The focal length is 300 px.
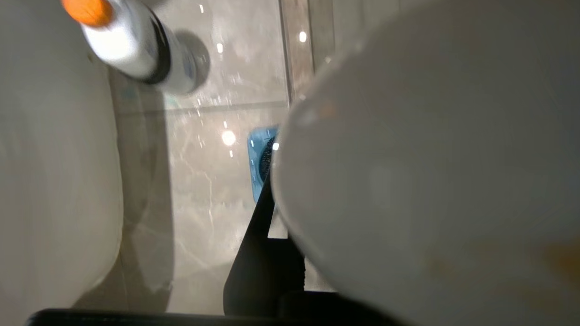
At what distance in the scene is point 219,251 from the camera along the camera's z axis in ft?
1.797

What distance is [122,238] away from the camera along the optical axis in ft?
1.784

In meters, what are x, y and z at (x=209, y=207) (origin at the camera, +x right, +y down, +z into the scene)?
(-0.146, 0.079, 0.537)

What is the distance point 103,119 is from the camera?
505 millimetres

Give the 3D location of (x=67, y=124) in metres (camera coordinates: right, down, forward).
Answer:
(-0.320, -0.055, 0.426)

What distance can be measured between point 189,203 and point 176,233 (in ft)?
0.203

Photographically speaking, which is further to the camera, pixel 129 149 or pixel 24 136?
pixel 129 149

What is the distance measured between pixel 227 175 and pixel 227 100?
0.427 ft

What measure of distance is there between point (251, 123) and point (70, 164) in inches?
10.87

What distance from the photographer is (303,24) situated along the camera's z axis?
48.9 centimetres

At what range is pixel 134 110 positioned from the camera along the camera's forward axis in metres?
0.515

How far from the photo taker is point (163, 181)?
0.530 meters

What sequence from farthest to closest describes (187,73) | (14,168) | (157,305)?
(157,305)
(187,73)
(14,168)

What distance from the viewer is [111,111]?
0.516 metres

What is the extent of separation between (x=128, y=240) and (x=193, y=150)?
0.209 m

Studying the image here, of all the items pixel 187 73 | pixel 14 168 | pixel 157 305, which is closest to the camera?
pixel 14 168

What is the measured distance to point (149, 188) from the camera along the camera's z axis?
1.745 ft

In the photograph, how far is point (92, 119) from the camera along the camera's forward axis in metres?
0.479

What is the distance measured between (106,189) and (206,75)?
0.846 ft

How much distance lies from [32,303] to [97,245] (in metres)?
0.135

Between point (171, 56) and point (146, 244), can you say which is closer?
point (171, 56)

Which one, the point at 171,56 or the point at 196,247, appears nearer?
the point at 171,56

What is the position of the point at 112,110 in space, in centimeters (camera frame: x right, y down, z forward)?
(-30.9, -9.1, 51.7)
